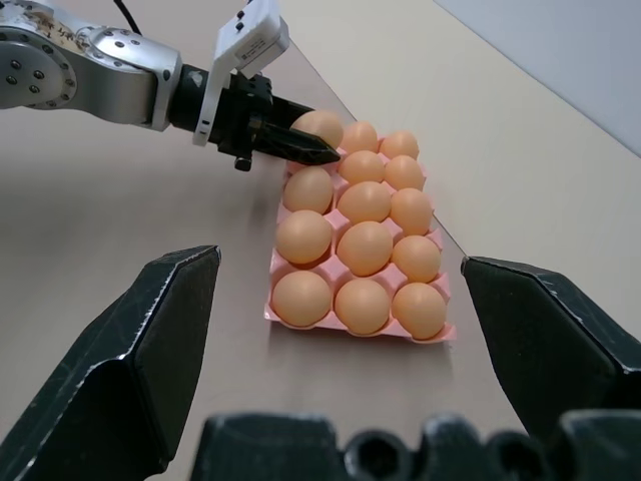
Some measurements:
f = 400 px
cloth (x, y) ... Cloth not found
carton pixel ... (272, 314)
